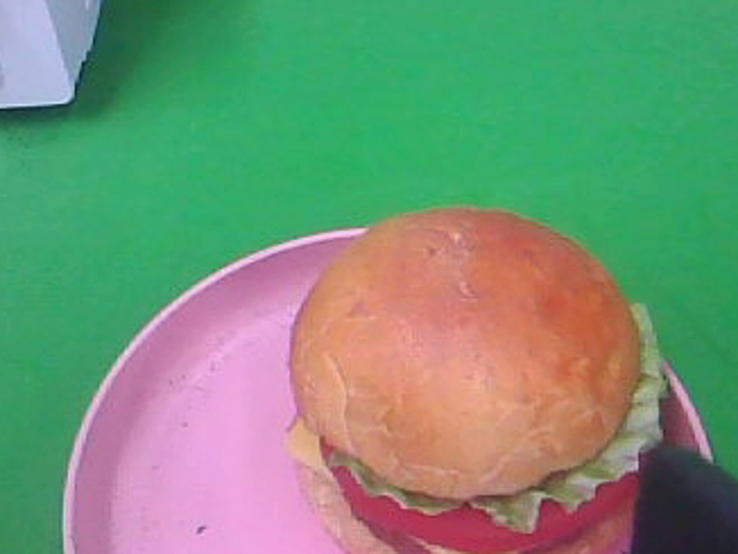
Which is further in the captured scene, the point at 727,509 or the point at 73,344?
the point at 73,344

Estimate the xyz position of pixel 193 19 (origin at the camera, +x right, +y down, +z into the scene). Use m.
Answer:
(-0.091, -0.134, 0.579)

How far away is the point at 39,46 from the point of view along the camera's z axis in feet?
1.599

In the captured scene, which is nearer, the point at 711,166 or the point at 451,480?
the point at 451,480

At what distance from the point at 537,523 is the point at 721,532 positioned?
0.246 m

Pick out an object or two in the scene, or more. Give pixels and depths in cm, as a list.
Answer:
- burger (467, 378): 32.8 cm

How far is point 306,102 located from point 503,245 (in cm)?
21.4

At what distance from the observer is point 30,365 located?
44.7 centimetres

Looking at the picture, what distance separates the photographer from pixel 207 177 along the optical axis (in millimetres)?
507

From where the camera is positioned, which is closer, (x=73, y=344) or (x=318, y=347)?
(x=318, y=347)

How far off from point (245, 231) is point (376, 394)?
16.9cm

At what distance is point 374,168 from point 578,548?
0.204m

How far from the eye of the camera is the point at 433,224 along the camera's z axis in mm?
357

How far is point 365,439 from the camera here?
0.342m

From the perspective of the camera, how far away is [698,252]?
0.470 meters

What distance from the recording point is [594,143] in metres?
0.511

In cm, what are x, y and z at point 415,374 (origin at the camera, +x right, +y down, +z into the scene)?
(1.3, 2.8, 33.1)

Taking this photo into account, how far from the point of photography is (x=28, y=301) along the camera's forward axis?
46.7 cm
